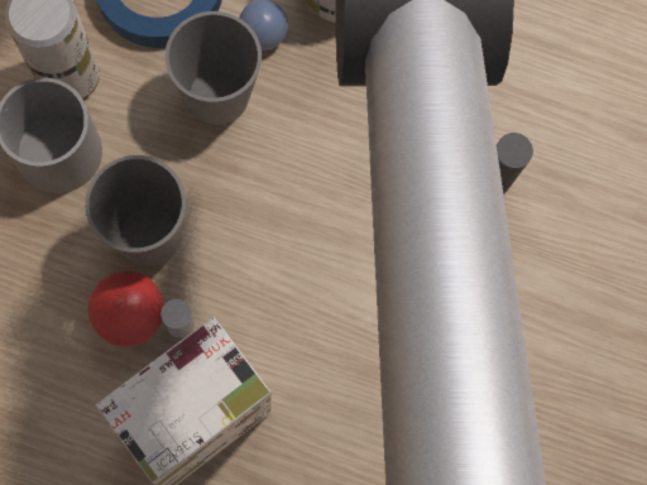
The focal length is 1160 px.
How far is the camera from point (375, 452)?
93.5cm

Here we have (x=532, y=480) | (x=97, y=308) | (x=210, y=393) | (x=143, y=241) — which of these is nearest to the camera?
(x=532, y=480)

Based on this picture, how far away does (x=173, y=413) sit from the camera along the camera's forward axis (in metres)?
0.769

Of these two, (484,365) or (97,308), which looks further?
(97,308)

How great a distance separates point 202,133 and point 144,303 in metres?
0.169

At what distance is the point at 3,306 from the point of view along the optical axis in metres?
0.947

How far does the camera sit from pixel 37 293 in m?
0.951

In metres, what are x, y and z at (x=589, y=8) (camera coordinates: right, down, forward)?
(0.234, -0.207, 1.030)

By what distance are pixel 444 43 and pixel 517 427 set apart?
15.2 cm

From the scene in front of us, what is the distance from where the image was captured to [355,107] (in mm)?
999

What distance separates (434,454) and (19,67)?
773 millimetres

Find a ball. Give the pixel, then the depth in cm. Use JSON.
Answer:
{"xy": [266, 22], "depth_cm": 96.9}

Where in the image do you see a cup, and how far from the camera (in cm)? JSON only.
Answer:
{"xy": [214, 65], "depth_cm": 99.2}

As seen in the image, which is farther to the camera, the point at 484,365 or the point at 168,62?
the point at 168,62

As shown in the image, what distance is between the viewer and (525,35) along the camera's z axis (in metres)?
1.021

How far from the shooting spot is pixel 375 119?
401mm

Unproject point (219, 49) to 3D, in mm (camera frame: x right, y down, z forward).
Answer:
(-87, -161, 968)

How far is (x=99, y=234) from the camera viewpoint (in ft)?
2.806

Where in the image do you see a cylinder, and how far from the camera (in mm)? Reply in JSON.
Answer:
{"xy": [178, 317], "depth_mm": 901}

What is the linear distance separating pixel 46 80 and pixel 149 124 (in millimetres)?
109
